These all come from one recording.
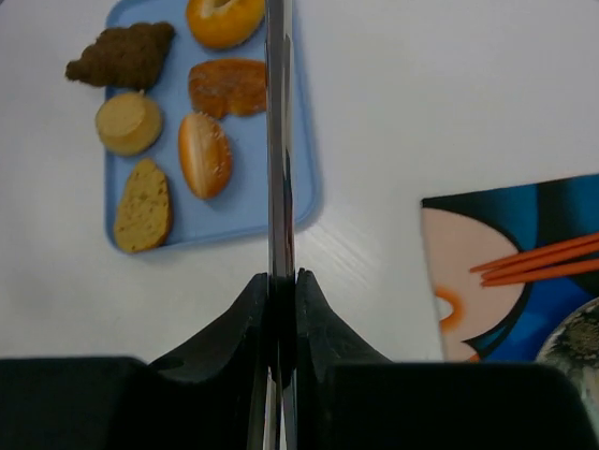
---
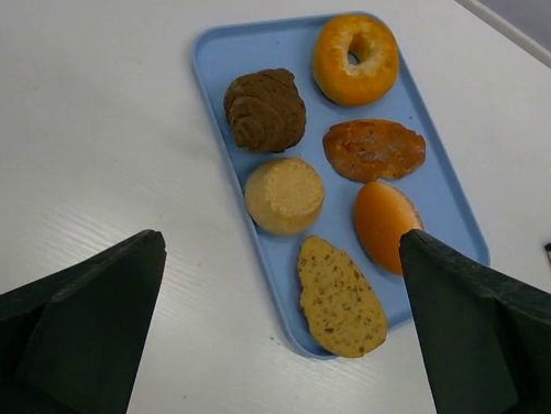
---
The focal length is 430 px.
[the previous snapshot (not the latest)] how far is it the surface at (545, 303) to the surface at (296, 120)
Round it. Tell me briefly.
The distance is about 26 cm.
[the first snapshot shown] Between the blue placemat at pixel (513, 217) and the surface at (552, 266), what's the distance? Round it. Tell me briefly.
Looks like 5 cm.
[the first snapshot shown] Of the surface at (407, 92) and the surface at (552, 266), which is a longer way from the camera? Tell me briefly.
The surface at (407, 92) is deeper.
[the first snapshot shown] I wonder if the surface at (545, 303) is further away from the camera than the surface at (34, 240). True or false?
false
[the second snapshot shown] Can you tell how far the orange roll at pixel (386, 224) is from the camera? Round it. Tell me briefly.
It's roughly 35 cm from the lens.
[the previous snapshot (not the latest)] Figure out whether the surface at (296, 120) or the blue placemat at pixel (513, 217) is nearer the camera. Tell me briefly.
The blue placemat at pixel (513, 217) is the nearer one.
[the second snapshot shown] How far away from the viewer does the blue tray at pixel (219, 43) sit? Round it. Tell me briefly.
40 cm from the camera.
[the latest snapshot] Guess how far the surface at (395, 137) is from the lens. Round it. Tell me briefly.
I'd say 39 cm.
